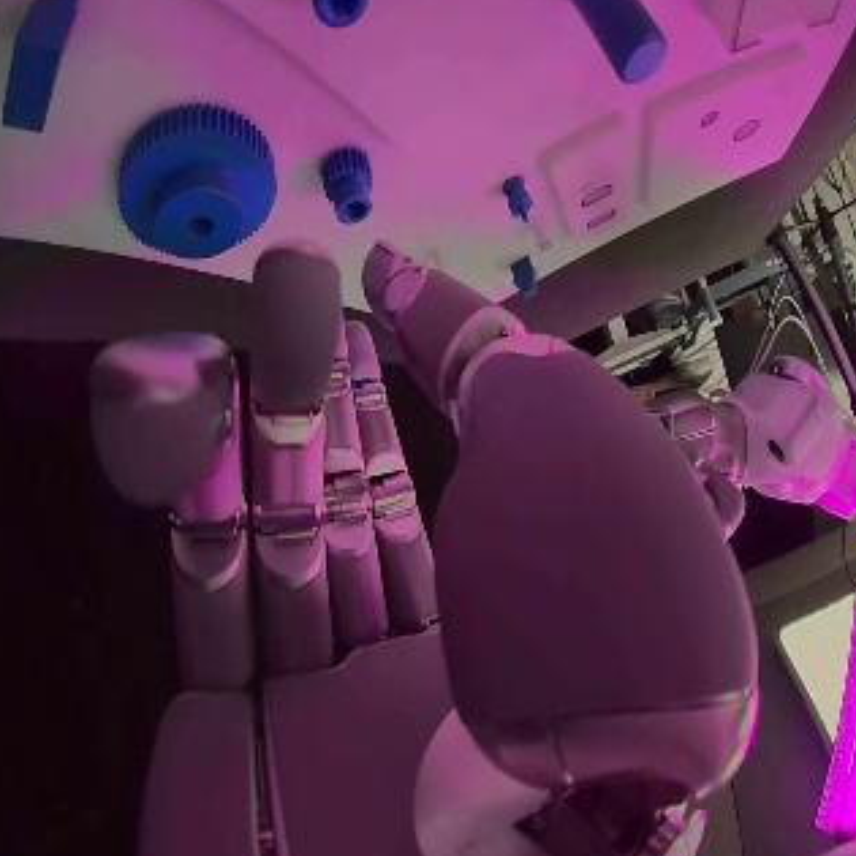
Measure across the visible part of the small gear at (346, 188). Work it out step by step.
True size ~ 2.7 cm
Edge pixels: (346, 148), (346, 224)
Size in the image = 224 - 148 = 76 px
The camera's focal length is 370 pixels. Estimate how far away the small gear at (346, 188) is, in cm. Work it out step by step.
Distance from the camera = focal length * true size / size in the image = 370 * 2.7 / 76 = 13.1 cm
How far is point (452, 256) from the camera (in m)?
0.252
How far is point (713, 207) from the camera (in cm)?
30.6
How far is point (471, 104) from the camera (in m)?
0.129
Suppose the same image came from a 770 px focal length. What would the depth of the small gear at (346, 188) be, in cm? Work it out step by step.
Distance from the camera = focal length * true size / size in the image = 770 * 2.7 / 76 = 27.4 cm
